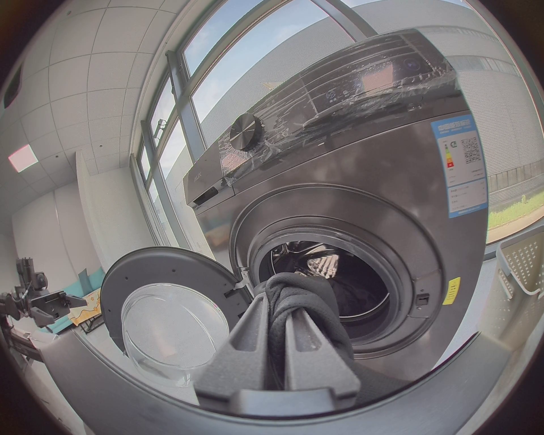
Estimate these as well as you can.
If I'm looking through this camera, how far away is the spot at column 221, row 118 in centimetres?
106.2 cm
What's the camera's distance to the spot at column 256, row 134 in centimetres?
19.7 cm
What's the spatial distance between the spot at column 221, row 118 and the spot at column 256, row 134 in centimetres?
119.2 cm
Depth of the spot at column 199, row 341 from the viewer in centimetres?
24.1 cm
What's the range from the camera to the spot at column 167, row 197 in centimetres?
222.3 cm
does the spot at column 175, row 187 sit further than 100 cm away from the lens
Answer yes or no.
Yes
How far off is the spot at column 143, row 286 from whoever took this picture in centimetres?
26.3 cm
